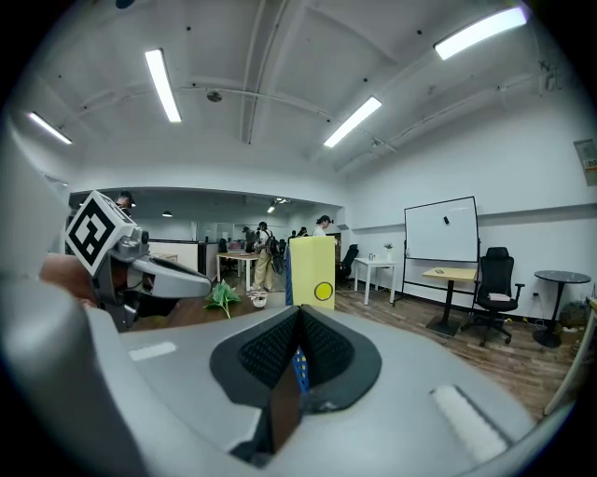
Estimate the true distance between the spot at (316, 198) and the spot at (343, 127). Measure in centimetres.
~184.8 centimetres
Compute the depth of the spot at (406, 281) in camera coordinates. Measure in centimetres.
~210.1 centimetres
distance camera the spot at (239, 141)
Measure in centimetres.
~273.3 centimetres
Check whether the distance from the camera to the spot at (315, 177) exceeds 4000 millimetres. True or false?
false
